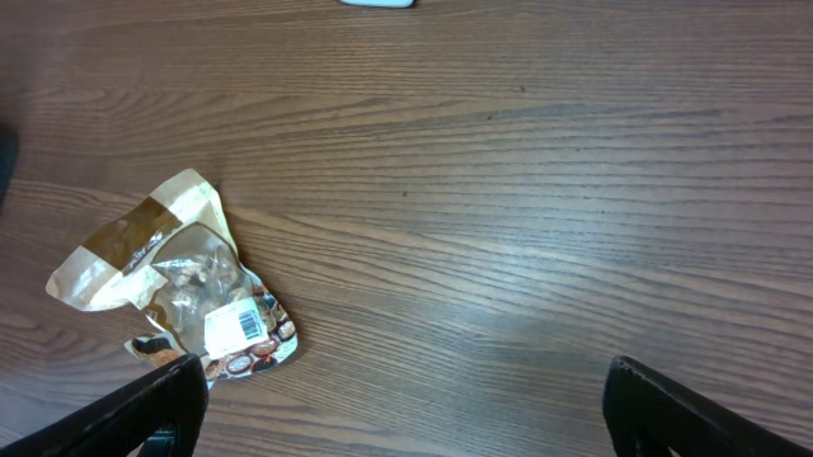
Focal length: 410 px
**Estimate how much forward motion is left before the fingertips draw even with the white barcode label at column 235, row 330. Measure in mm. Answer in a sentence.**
The along-axis distance from the fingertips to the white barcode label at column 235, row 330 works out to 209 mm.

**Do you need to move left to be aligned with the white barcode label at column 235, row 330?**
yes

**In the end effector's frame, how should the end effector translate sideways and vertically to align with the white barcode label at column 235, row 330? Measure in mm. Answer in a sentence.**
To center the white barcode label at column 235, row 330 on the tool axis, the gripper moves 144 mm to the left and 155 mm down.

